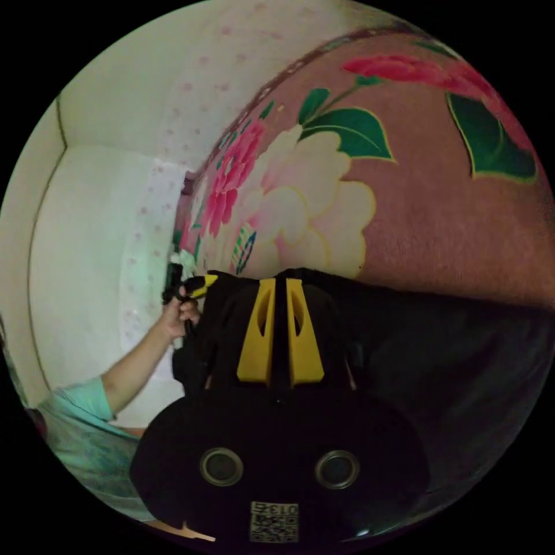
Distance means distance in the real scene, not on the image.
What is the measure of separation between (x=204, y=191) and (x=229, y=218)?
71.6 centimetres

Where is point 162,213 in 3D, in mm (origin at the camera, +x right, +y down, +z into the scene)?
(-1245, -736, 1380)

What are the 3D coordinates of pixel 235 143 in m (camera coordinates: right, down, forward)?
(-0.217, -0.698, 0.620)

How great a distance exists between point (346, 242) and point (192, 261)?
772mm

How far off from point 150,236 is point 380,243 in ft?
6.322

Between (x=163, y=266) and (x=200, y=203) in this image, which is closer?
(x=200, y=203)

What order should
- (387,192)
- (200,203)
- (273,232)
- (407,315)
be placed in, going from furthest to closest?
(200,203)
(273,232)
(387,192)
(407,315)

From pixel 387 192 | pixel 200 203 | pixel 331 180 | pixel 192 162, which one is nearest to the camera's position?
pixel 387 192

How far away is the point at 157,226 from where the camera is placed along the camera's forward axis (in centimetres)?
137.6

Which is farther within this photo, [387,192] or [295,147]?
[295,147]

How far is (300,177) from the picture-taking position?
235 mm

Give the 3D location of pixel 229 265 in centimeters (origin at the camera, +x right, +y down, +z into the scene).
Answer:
(-12.2, -4.4, 39.2)

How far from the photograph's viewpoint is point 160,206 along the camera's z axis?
135.5 cm

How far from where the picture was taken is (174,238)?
1507 mm

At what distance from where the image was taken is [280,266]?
24.6 cm

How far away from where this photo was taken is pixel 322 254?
0.189 metres

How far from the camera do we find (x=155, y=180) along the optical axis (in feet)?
4.069

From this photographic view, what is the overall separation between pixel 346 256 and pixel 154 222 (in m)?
1.915

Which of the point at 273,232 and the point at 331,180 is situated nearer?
the point at 331,180

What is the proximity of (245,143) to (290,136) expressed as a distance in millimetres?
351

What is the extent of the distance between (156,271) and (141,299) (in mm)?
348

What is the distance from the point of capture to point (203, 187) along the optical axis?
1006 mm

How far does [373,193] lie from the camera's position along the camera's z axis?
144 mm
